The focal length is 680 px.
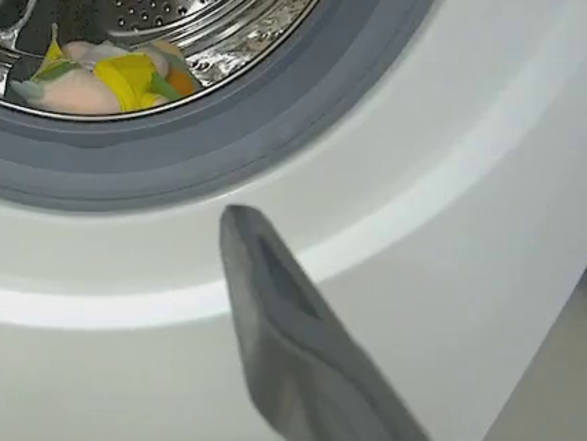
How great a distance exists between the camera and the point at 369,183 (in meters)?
0.420

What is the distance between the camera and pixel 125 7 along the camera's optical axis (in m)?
0.407

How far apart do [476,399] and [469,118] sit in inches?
9.41

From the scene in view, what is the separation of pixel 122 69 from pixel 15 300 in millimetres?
168

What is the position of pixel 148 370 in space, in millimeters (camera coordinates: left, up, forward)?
(97, -103, 453)

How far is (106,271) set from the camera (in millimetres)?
415

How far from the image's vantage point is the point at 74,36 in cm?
41.1

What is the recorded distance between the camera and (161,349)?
1.451ft

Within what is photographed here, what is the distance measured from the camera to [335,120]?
1.267ft

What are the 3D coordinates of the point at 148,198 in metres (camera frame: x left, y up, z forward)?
(0.084, 0.012, 0.391)

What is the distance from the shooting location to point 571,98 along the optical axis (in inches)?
15.33

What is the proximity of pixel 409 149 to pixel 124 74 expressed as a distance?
18.4 centimetres

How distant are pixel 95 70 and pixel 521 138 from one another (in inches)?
9.99

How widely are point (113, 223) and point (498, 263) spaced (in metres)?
0.236

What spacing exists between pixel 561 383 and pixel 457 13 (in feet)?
1.784

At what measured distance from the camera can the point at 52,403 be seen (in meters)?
0.455

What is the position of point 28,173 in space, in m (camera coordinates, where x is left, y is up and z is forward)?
(0.148, 0.026, 0.359)

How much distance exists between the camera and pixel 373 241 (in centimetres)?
42.9
